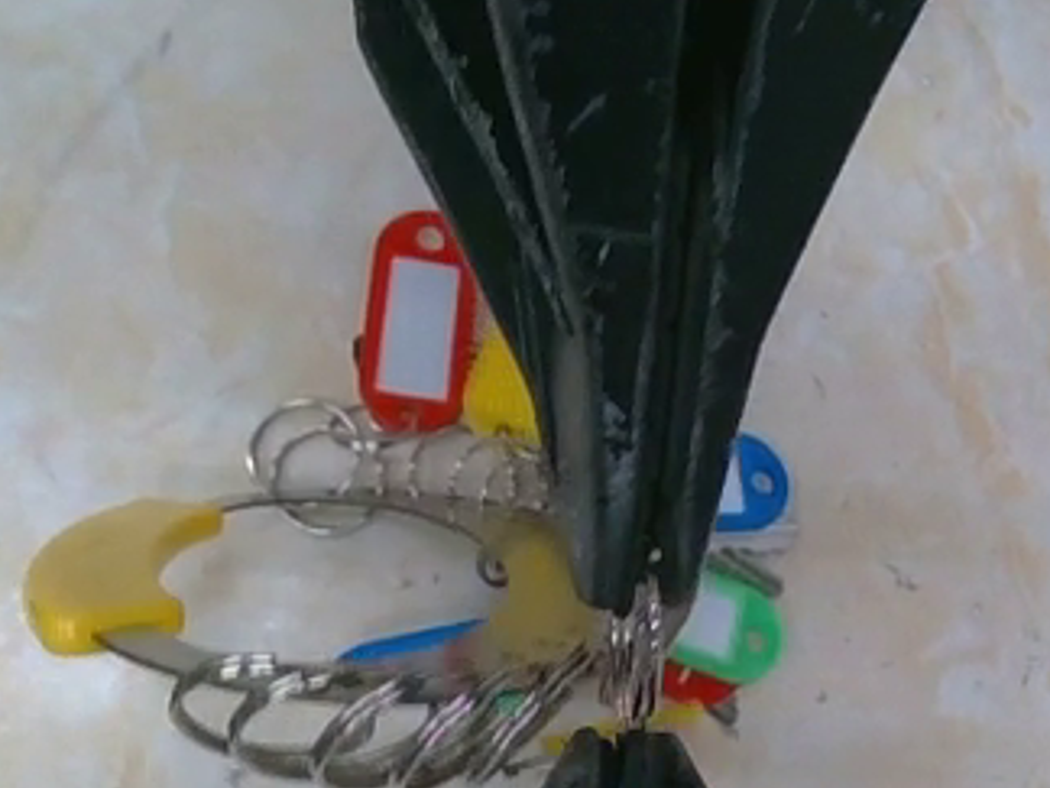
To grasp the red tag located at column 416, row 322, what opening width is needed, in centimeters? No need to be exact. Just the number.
2
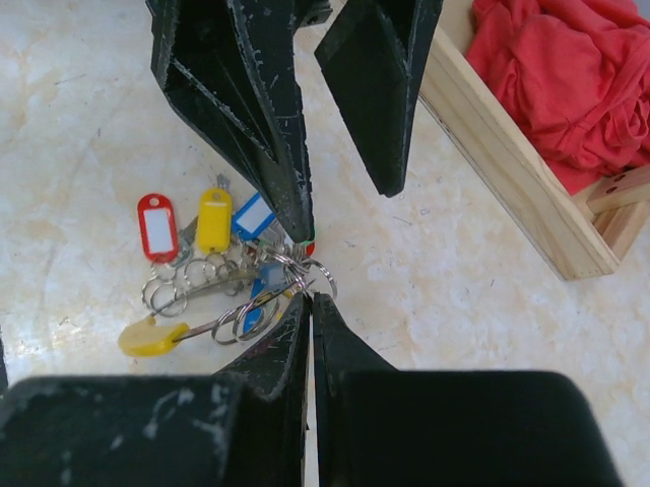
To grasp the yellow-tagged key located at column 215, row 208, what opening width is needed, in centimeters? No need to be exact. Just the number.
2
